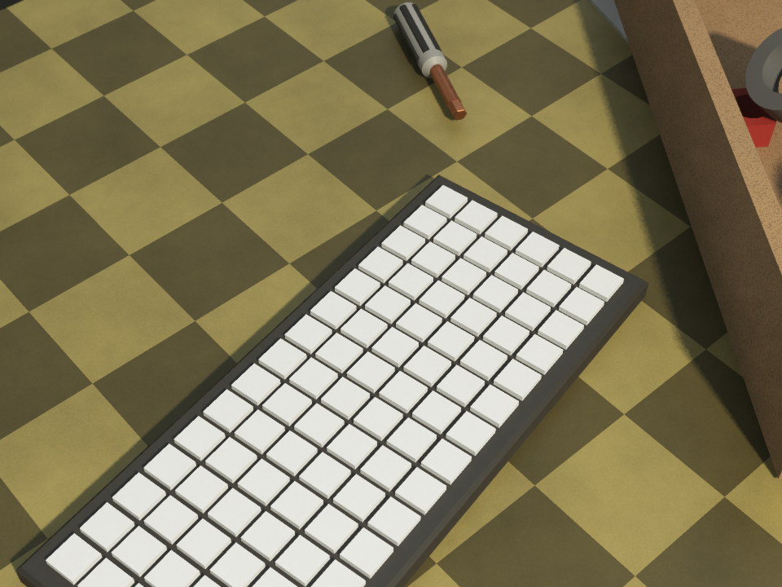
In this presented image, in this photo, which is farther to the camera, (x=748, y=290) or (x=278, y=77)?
(x=278, y=77)

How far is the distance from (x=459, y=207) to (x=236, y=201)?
123 millimetres

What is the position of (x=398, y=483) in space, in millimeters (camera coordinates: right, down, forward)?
(3, 83, 538)

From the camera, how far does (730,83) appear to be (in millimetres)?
733

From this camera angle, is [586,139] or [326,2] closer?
[586,139]

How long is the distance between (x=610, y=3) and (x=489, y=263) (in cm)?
25.8

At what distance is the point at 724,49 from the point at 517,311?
0.864ft

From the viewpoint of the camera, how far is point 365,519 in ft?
1.726

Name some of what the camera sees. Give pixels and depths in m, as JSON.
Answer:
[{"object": "keyboard", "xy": [358, 413], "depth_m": 0.563}]

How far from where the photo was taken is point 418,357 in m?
0.581

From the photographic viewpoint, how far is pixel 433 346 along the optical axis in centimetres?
58.7

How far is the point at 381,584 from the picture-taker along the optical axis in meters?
0.506

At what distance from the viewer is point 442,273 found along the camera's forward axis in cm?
62.0

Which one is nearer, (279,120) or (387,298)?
(387,298)

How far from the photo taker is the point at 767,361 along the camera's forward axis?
55.8 cm

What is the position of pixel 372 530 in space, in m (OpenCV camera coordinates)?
(-0.008, 0.100, 0.523)

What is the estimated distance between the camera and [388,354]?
58.2 cm

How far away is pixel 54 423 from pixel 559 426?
0.236 meters
